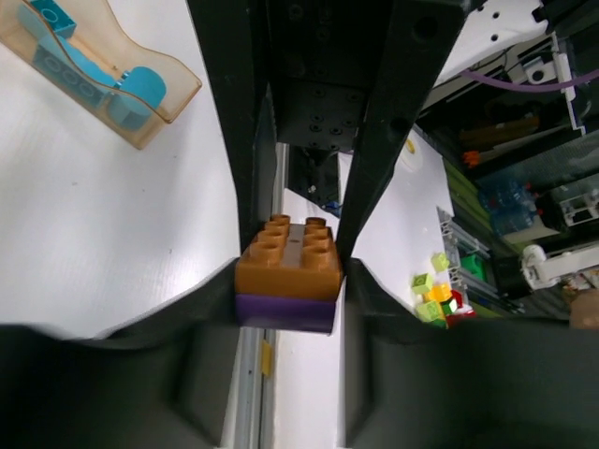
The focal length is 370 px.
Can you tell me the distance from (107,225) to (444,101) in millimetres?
3981

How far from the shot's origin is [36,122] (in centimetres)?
32.2

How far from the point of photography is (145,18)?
452mm

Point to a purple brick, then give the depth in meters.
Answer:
[285,313], 0.118 meters

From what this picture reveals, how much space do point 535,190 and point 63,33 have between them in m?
4.881

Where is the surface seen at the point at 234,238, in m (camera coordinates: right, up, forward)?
(-0.077, -0.013, 0.435)

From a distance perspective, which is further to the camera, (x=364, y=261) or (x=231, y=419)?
(x=364, y=261)

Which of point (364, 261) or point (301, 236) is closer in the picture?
point (301, 236)

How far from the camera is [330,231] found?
16.5 centimetres

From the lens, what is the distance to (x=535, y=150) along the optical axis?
3.893 metres

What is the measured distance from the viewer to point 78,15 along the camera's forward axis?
1.208 feet

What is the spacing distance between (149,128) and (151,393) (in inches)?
14.15

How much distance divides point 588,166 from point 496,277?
3.907 metres

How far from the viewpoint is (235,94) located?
129 millimetres

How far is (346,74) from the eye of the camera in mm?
144

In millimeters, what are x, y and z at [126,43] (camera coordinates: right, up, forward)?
(-179, 191, 377)

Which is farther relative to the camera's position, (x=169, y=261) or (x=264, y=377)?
(x=264, y=377)

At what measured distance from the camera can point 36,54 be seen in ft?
1.066
